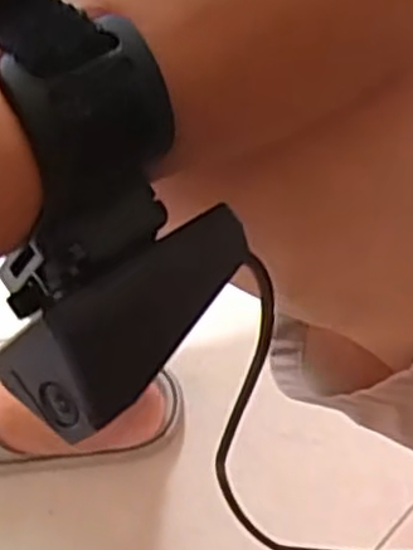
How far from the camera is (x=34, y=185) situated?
168mm

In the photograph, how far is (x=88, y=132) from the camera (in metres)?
0.17

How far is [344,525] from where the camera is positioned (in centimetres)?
69.4

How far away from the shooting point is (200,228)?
0.717 feet

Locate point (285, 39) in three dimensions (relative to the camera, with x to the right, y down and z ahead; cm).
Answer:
(2.0, -6.0, 20.6)

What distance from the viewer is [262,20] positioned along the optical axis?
20.0 cm

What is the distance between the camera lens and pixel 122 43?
0.18 meters

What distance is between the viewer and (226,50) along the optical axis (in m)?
0.20

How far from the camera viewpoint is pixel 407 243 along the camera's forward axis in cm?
30.0

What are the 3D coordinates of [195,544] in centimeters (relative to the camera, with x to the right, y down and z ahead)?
(-1.0, 21.5, 68.3)

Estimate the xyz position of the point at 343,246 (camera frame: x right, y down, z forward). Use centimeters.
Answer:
(4.8, -1.1, 30.0)

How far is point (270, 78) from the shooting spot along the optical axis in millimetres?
212
